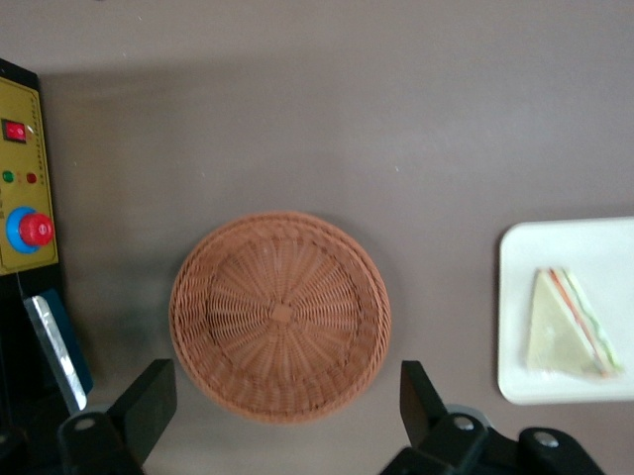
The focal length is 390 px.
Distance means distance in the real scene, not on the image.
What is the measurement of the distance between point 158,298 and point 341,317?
268mm

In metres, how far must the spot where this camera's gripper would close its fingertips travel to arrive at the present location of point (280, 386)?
0.425

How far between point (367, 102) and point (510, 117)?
0.193m

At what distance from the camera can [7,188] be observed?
0.449 m

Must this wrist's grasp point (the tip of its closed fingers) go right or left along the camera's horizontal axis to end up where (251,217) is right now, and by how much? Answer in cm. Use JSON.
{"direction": "left", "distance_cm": 7.4}

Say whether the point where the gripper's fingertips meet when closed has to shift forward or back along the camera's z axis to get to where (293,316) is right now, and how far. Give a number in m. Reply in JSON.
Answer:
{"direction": "forward", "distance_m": 0.380}

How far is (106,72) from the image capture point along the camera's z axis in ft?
1.692

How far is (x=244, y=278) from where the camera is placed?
0.539m

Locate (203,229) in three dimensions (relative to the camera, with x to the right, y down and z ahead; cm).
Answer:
(-16.5, -1.9, 54.4)

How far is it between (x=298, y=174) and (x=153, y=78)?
234 millimetres

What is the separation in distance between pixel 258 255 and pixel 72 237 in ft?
0.894

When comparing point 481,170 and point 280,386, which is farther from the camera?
point 280,386

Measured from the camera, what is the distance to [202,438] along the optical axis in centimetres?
59.6

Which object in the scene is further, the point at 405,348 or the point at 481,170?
the point at 405,348

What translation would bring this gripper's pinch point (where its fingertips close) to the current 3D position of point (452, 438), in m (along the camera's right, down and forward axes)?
(0.046, -0.002, -0.066)

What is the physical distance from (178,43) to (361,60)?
24.3 cm

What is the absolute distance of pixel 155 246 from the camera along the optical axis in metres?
0.550

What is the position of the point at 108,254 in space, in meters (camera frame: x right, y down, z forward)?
(-0.306, 0.018, 0.554)

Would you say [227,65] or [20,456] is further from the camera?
[227,65]

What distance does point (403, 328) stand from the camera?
55.9 cm

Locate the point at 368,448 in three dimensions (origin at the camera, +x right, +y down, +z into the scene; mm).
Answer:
(75, 319, 591)

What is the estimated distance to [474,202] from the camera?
52.9 centimetres

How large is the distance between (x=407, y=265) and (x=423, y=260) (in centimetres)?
2.3

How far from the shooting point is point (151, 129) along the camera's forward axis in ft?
1.724

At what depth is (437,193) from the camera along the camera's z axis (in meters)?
0.528
